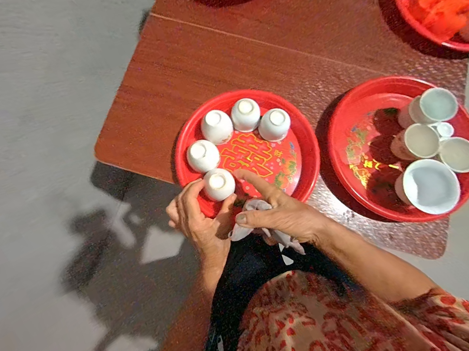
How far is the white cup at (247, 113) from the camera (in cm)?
37.6
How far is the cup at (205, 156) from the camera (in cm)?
35.8
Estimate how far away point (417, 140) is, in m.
0.33
